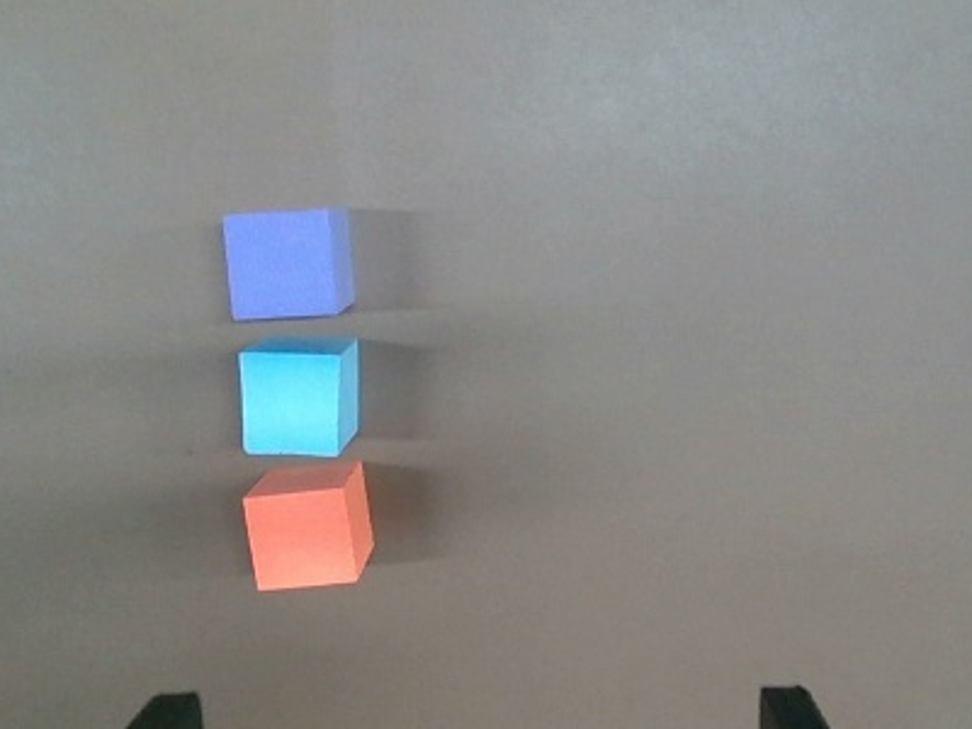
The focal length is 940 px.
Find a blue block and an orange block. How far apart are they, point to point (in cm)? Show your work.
Blue block: at (287, 256), depth ≈ 52.8 cm
Orange block: at (309, 523), depth ≈ 56.4 cm
Gap in the image plane ≈ 15.6 cm
Depth gap = 56.4 − 52.8 = 3.6 cm
Distance = √(gap in the image plane² + depth gap²) = √(15.6² + 3.6²) = 16.0 cm
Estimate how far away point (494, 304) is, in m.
0.600
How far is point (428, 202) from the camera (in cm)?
58.6
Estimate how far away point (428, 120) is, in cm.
57.6
